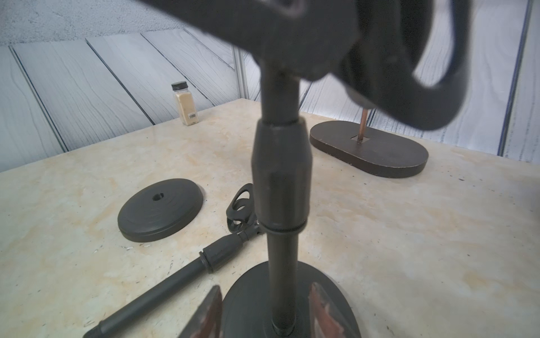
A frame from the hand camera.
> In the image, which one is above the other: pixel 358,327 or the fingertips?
the fingertips
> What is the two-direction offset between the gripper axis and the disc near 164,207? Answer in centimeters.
left by 14.1 cm, then down by 5.8 cm
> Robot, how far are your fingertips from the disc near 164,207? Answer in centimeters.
21.4 cm
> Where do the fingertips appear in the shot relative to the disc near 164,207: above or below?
below
